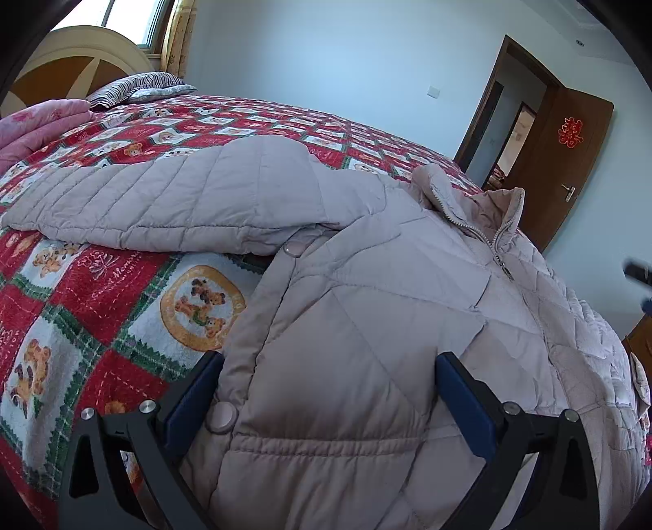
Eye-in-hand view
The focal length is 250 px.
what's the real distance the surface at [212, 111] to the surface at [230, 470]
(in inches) About 30.4 inches.
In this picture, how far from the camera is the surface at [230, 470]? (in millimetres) About 67 millimetres.
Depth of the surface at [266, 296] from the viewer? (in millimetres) About 127 millimetres.
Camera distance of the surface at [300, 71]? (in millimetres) About 1452 millimetres.
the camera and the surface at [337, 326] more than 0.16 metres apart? No.
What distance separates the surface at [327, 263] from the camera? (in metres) About 0.146 metres.
